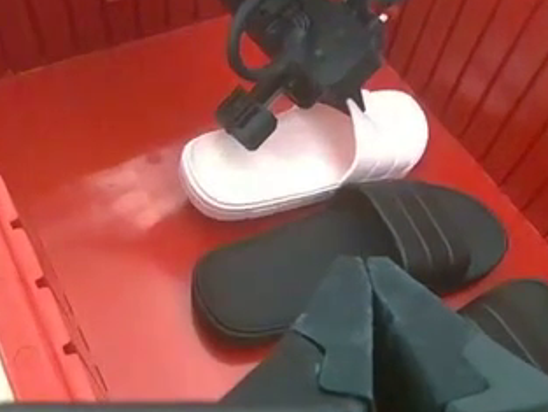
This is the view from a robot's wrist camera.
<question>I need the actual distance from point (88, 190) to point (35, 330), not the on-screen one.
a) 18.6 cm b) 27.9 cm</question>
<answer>b)</answer>
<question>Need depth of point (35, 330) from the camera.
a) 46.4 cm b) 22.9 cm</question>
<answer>b)</answer>
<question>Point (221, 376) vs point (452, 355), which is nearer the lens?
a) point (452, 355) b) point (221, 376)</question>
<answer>a)</answer>
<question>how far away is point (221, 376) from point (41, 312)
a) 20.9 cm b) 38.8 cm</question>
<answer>a)</answer>
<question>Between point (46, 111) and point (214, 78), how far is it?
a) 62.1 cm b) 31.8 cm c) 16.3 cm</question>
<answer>c)</answer>
